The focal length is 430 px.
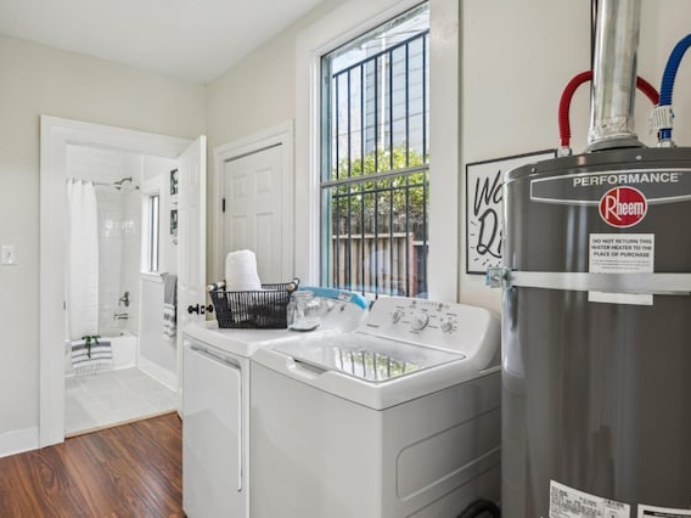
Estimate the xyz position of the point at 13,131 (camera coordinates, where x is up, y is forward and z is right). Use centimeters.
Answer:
(82, 273, -213)

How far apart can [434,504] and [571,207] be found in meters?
0.87

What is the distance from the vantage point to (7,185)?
2.71m

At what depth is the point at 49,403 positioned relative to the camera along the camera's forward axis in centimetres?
283

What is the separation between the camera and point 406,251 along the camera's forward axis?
2059mm

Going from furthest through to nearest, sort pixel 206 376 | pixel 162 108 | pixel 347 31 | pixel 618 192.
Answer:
pixel 162 108 > pixel 347 31 > pixel 206 376 > pixel 618 192

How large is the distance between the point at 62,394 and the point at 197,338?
5.75ft

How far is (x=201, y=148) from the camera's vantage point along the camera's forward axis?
9.28 feet

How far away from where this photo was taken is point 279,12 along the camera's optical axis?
249 centimetres

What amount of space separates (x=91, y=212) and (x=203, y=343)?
3.69m

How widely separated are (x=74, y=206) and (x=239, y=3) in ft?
10.8

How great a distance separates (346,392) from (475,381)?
445 millimetres

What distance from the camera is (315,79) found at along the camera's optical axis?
8.08 feet

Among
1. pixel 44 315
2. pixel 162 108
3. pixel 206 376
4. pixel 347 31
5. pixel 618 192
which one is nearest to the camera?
pixel 618 192

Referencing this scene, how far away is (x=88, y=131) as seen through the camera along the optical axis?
298 centimetres

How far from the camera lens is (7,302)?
273 cm

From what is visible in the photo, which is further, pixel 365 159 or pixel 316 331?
pixel 365 159

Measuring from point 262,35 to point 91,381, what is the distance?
3500 millimetres

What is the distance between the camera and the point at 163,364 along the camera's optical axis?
407 cm

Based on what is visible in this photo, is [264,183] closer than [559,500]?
No

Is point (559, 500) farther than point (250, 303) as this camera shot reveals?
No

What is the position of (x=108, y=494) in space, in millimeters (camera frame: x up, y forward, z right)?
(-1246, 2254, -1253)

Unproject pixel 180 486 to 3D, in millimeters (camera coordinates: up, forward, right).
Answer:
(-1244, 2324, -899)
